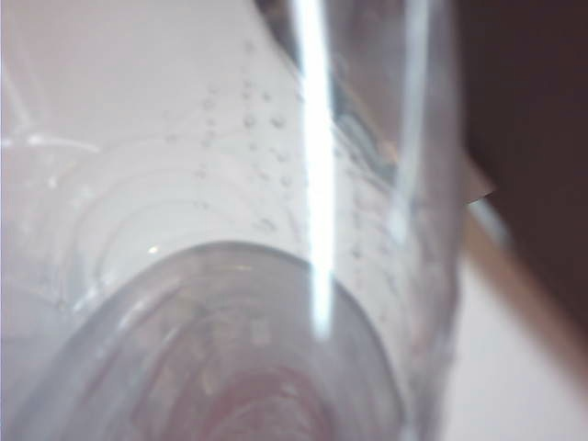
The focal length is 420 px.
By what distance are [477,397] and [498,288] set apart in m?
0.178

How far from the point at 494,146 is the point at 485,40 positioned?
121 mm

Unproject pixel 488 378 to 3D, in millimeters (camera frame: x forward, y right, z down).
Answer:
(423, 190, 160)

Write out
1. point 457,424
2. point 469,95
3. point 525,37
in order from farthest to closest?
point 469,95, point 525,37, point 457,424

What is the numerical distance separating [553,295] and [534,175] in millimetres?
180

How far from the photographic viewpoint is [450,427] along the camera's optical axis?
0.355 m

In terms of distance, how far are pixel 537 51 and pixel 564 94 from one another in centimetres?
5.3

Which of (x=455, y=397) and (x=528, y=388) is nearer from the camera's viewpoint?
(x=455, y=397)

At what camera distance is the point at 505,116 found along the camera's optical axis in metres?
0.483

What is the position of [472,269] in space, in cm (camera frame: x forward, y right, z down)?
(51.4, 21.3, 6.2)

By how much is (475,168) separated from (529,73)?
12.0cm

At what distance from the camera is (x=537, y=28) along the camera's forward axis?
42.8 centimetres

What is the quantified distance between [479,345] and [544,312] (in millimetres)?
205

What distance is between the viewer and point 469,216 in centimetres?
57.4

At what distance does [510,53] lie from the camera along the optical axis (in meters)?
0.451

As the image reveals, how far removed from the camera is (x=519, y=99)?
468 mm

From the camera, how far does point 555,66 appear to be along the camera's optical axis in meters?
0.435

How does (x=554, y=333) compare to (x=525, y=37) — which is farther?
(x=554, y=333)

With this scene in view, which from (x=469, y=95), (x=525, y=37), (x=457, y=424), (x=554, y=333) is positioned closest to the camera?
(x=457, y=424)

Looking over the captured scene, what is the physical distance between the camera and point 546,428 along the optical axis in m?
0.441

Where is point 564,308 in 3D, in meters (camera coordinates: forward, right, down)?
(0.566, 0.358, 0.120)

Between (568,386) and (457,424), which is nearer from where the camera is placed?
(457,424)

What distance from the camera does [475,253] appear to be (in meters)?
0.538
